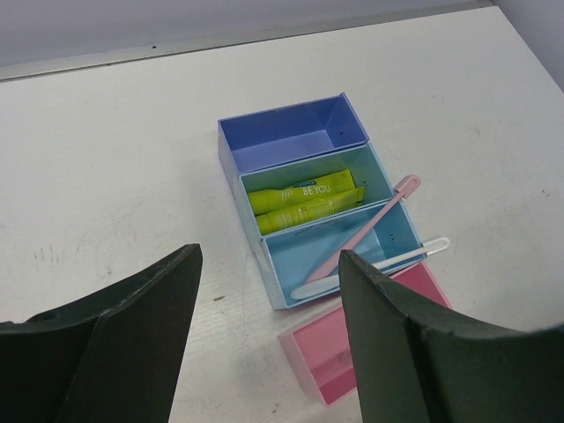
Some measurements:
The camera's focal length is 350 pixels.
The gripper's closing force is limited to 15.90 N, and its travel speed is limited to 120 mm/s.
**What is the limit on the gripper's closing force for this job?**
The gripper's closing force is limited to 15.90 N.

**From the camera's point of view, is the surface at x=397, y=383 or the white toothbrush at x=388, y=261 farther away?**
Farther: the white toothbrush at x=388, y=261

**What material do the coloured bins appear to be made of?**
Plastic.

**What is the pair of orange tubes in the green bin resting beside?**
The tubes are yellow-green, not orange; they rest beside each other.

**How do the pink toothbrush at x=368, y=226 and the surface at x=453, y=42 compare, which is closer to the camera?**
The closer one is the pink toothbrush at x=368, y=226.

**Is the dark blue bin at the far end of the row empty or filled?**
It is empty.

